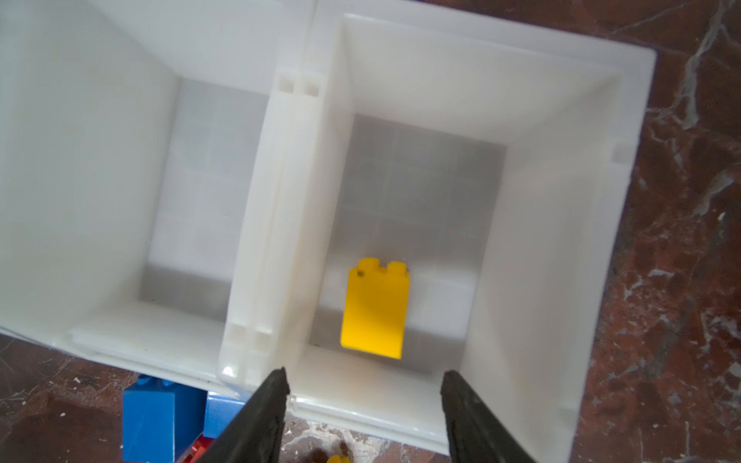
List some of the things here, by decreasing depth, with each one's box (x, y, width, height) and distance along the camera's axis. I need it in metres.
- white plastic bin: [0, 0, 655, 462]; 0.177 m
- blue toy block: [203, 392, 43, 47]; 0.167 m
- blue toy block: [122, 375, 84, 88]; 0.154 m
- yellow toy block: [341, 258, 68, 101]; 0.137 m

